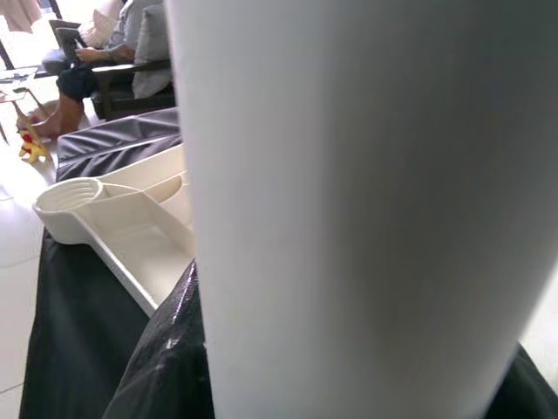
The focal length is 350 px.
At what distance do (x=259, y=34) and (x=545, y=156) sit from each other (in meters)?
0.04

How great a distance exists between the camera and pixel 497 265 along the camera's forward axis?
2.06 inches

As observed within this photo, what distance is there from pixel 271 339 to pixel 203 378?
15 mm

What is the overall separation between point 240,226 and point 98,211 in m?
0.28

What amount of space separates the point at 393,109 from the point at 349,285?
26mm

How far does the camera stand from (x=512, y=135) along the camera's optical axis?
1.77 inches

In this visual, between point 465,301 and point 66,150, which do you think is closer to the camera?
point 465,301

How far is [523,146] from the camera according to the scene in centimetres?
4.6

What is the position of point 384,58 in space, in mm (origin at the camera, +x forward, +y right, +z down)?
(43, 13, -18)

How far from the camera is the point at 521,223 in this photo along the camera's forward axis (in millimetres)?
50

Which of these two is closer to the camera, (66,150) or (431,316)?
(431,316)

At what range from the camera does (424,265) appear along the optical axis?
0.166 ft

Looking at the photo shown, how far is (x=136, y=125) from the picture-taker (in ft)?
1.86

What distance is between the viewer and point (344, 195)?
4.8cm

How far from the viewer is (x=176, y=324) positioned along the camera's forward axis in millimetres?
64

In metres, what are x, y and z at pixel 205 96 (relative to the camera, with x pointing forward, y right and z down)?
(0.054, -0.011, -0.017)

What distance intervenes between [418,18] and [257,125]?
0.02 metres

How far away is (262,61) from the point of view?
4.7 cm

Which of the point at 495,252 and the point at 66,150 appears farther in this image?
the point at 66,150

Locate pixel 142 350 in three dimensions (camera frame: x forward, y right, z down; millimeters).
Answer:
(62, -24, 26)

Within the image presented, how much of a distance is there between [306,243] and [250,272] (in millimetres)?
11
